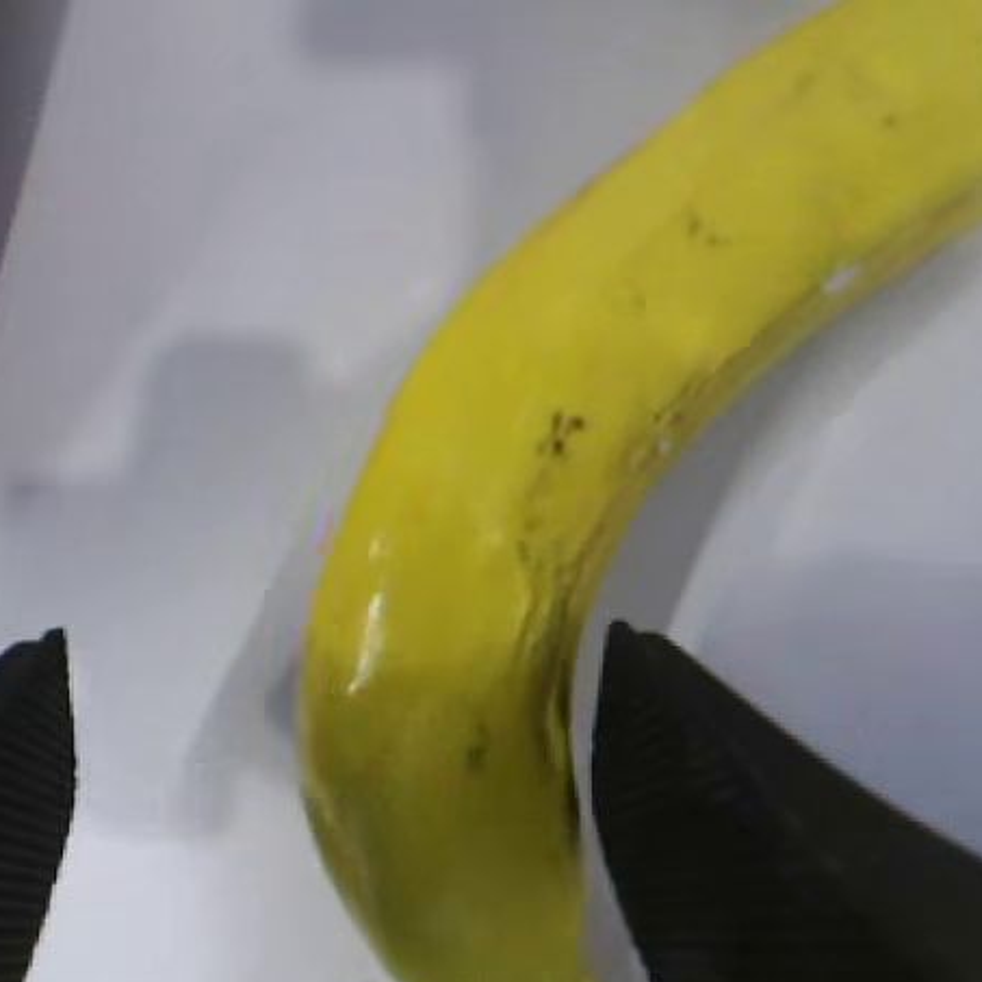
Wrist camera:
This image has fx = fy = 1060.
In the end effector frame, the vertical misalignment between the approach axis and the banana at x=551, y=564 is 1.7 centimetres up.
The side of the gripper that the banana at x=551, y=564 is on is the right.
The banana at x=551, y=564 is at a depth of 11.6 centimetres.
